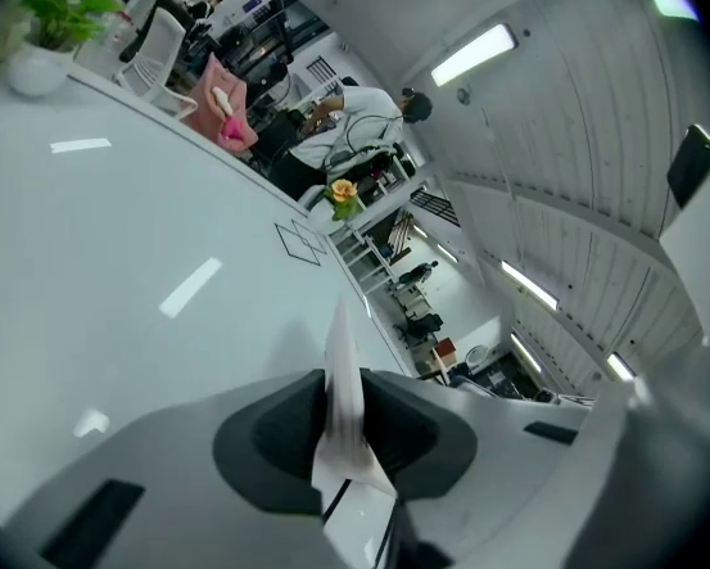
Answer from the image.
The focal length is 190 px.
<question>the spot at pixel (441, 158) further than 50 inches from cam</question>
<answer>Yes</answer>
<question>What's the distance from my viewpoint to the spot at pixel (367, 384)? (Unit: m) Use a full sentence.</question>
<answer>The camera is separated from the spot at pixel (367, 384) by 0.088 meters.</answer>
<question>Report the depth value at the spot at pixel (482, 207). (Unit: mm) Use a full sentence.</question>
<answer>In this image, the depth of the spot at pixel (482, 207) is roughly 3192 millimeters.</answer>
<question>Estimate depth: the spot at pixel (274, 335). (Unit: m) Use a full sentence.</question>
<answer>The distance between the lens and the spot at pixel (274, 335) is 0.164 meters.</answer>
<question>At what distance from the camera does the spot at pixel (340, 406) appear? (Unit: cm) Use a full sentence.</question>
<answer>The estimated depth of the spot at pixel (340, 406) from the camera is 8.4 centimeters.</answer>
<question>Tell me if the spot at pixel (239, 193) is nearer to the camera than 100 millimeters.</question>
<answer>No</answer>
